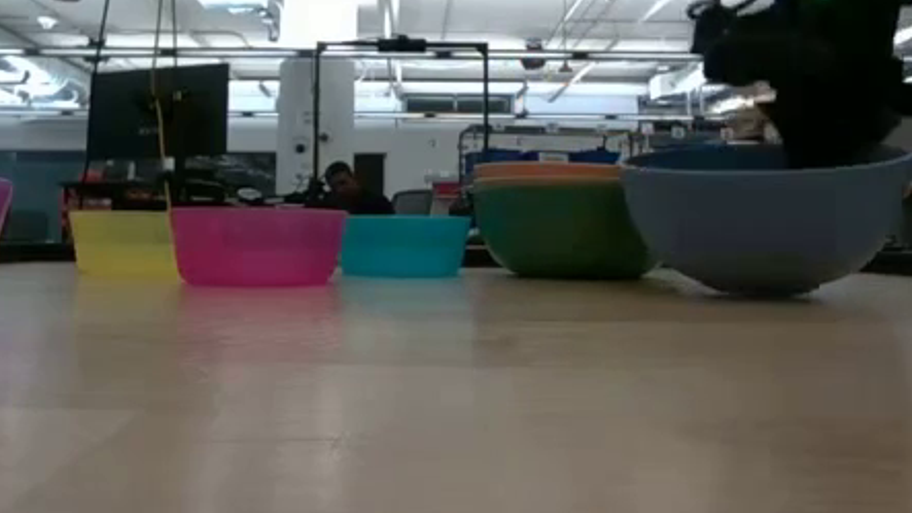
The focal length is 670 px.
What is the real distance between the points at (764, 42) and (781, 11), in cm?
7.9
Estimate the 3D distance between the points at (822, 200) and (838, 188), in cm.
1.4
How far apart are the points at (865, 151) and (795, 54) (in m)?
0.11
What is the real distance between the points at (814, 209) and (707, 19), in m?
0.14
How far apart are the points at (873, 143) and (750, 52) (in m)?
0.12
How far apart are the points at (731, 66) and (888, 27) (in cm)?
10.2
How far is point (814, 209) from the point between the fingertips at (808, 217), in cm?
1.1
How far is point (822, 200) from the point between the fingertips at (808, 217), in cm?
1.8
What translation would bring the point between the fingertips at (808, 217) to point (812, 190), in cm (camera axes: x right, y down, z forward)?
-0.4, -1.7, -1.0
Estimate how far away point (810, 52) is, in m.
0.34
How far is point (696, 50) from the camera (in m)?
0.45
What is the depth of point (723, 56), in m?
0.38
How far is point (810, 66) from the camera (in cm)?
34.1
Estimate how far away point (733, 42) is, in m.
0.37
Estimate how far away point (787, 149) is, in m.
0.42
